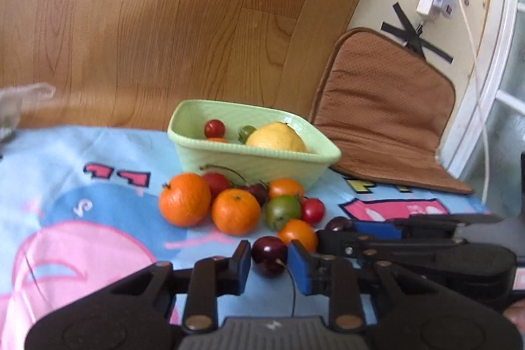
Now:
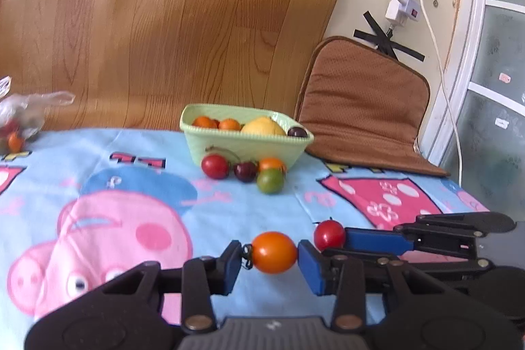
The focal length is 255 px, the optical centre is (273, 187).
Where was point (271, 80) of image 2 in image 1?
[284, 74]
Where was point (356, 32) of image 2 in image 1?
[384, 25]
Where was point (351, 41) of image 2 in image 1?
[378, 35]
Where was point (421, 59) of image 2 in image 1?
[449, 61]
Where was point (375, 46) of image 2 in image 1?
[404, 43]
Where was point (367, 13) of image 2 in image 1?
[396, 5]
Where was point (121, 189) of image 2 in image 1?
[91, 219]
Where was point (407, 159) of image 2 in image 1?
[430, 171]
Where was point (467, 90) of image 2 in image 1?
[495, 99]
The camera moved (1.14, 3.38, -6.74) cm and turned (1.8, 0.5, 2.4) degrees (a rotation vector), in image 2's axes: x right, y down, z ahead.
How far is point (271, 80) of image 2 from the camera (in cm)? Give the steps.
Match in image 1: (284, 74)
Lens distortion: too large to triangulate
Depth ≈ 45.3 cm
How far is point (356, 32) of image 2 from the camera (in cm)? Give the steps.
Match in image 1: (384, 25)
Lens distortion: too large to triangulate
Depth ≈ 43.5 cm
